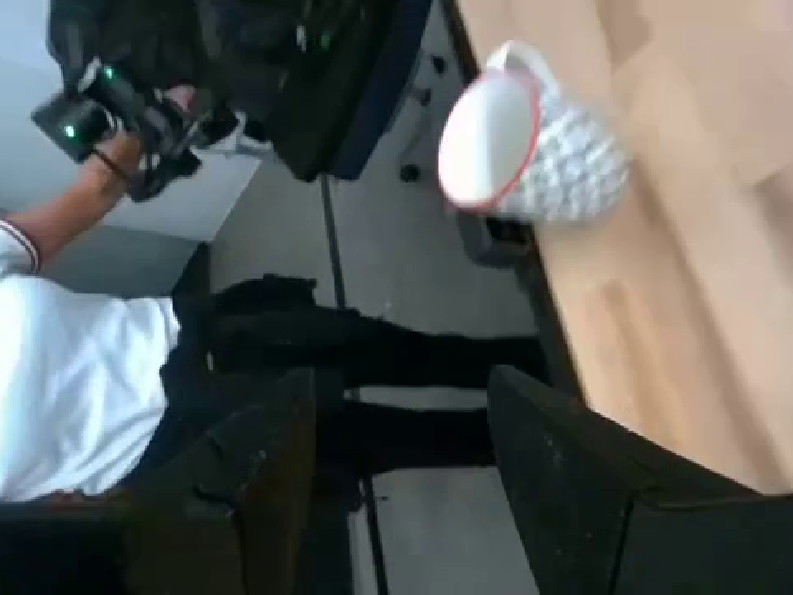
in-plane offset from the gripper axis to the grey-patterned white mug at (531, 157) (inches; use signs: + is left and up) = [-3.5, 1.0]
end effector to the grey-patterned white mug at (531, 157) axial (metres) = 0.209
